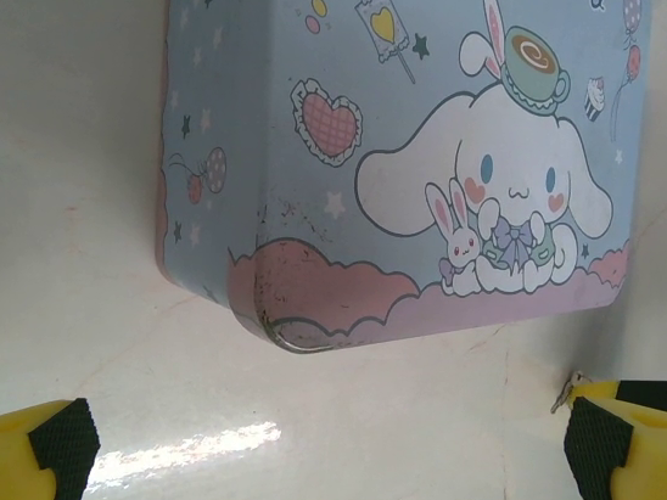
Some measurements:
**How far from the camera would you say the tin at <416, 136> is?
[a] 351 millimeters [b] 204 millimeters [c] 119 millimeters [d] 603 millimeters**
c

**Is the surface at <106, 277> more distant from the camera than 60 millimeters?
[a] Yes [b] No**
a

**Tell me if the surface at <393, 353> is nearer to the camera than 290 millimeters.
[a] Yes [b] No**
a

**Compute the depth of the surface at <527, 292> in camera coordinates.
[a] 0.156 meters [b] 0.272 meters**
a

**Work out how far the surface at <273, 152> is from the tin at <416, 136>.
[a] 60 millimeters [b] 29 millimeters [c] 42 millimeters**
c

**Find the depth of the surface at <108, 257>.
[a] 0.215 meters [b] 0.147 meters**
b

